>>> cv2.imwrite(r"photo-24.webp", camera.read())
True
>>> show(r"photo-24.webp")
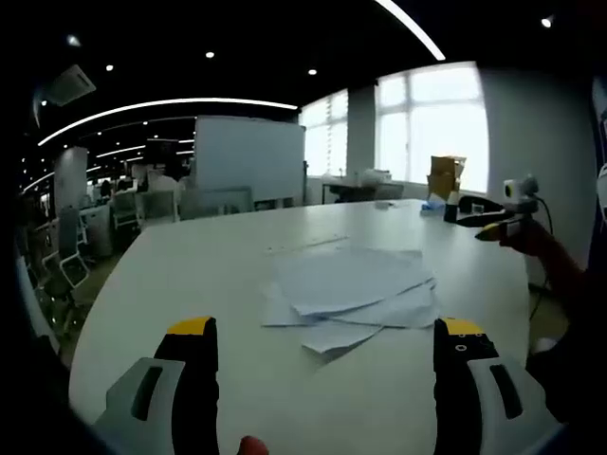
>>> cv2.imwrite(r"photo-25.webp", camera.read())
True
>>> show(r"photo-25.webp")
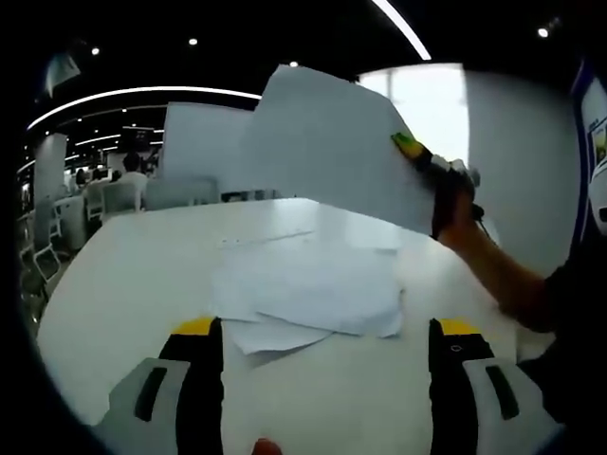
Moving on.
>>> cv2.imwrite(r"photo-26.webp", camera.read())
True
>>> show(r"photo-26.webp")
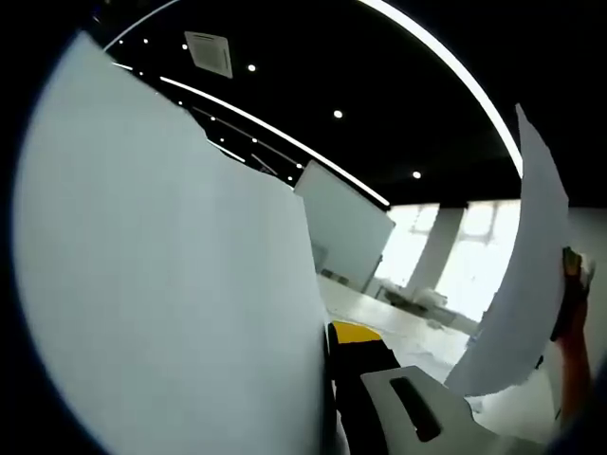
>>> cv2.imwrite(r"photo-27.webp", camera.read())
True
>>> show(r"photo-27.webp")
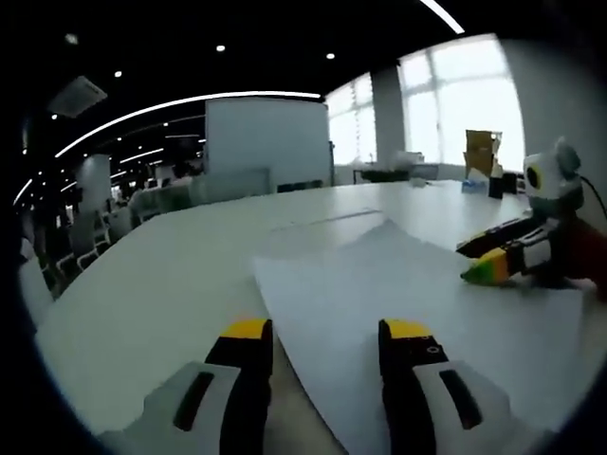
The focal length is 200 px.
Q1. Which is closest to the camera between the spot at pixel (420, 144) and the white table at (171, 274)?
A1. white table at (171, 274)

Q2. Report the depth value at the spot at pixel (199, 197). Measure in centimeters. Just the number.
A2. 88.8

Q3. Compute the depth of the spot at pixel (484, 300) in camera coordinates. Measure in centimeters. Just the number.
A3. 12.6

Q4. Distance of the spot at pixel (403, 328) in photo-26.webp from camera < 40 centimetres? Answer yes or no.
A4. No.

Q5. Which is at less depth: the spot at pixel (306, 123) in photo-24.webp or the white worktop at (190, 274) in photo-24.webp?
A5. white worktop at (190, 274) in photo-24.webp

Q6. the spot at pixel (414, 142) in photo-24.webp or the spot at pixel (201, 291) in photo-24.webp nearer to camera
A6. spot at pixel (201, 291) in photo-24.webp

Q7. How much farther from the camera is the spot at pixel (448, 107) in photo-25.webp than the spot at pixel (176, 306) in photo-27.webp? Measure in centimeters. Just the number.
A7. 153.6

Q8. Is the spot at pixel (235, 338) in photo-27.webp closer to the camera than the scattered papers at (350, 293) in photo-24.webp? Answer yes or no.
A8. Yes.

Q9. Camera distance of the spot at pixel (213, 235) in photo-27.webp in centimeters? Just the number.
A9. 36.4

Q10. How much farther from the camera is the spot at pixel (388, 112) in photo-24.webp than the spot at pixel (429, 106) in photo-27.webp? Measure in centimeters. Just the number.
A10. 46.3

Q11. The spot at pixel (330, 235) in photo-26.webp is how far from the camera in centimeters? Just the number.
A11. 140.1

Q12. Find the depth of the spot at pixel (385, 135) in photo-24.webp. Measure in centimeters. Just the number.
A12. 264.9

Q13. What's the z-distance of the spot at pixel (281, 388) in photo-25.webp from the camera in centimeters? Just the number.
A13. 13.8

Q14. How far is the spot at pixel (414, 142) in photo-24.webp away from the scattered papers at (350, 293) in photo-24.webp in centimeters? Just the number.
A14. 262.9

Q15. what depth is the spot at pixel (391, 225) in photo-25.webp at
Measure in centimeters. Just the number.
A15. 79.0

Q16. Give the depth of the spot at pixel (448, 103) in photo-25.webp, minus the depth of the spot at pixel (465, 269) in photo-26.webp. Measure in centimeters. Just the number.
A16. -56.0

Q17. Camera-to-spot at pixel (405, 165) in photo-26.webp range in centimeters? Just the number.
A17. 318.6

